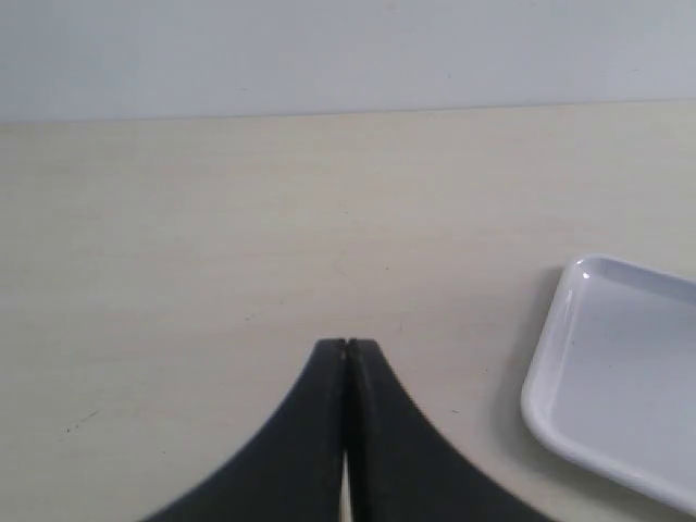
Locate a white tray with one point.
(564,371)
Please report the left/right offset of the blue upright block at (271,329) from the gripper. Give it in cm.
no blue upright block in this image
